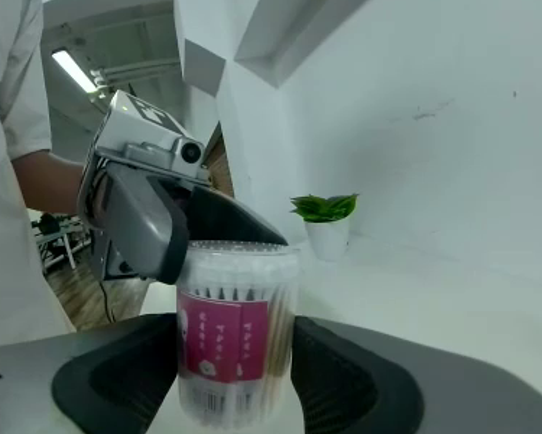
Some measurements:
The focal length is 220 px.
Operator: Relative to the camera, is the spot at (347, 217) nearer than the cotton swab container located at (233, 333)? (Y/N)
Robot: N
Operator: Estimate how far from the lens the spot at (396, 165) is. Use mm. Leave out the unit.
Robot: 471
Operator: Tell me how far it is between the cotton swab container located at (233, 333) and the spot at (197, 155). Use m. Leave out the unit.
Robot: 0.147
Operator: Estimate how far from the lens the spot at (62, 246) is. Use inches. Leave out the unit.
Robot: 132.3
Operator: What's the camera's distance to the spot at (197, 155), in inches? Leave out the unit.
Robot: 6.8
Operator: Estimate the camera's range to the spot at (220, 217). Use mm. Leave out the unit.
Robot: 162
